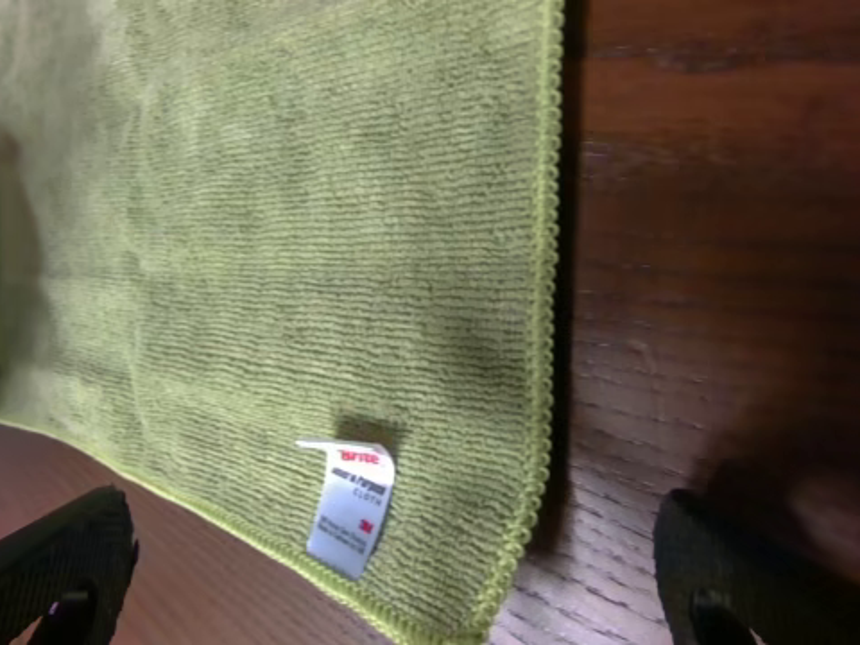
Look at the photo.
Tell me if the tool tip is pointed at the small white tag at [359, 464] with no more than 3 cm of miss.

Yes.

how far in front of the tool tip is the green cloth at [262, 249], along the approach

83 mm.

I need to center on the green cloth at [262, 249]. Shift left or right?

Left.

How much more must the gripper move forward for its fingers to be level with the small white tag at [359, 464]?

41 mm.

